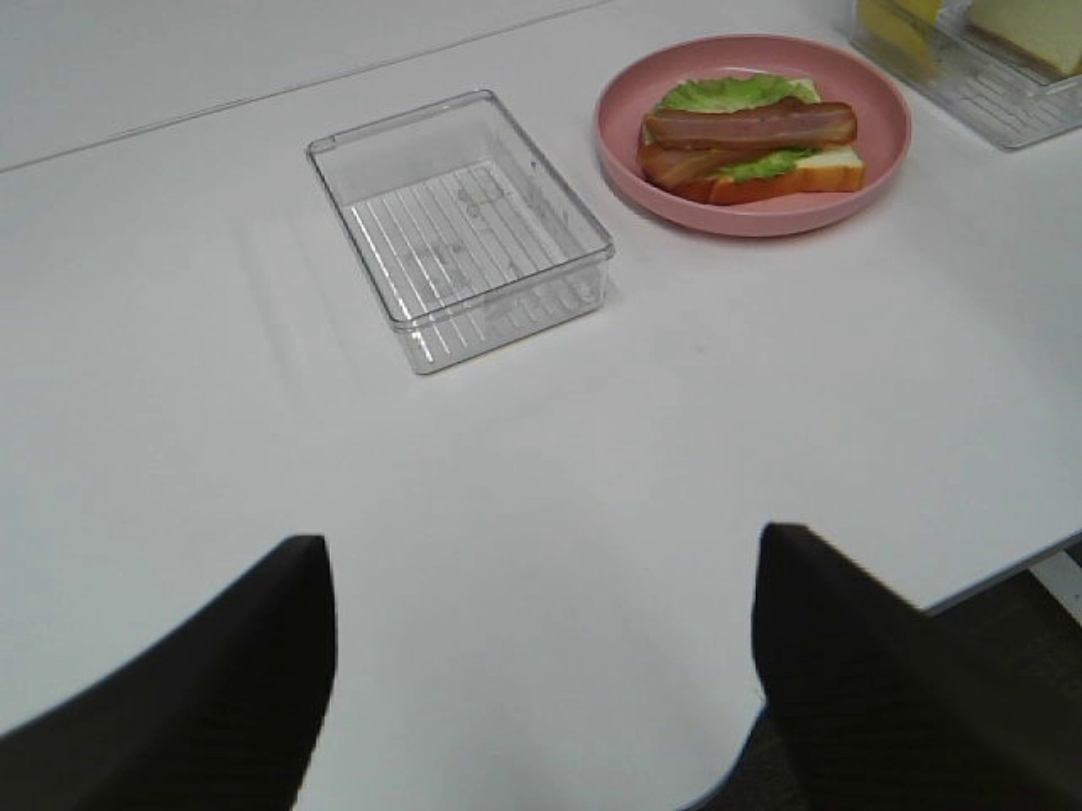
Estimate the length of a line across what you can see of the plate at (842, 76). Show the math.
Physical size ≈ 20.5 cm
Edge pixels: (595, 136), (910, 136)
Apparent size = 910 - 595 = 315 px
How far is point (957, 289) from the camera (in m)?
0.49
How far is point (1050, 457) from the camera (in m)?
0.41
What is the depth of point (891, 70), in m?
0.65
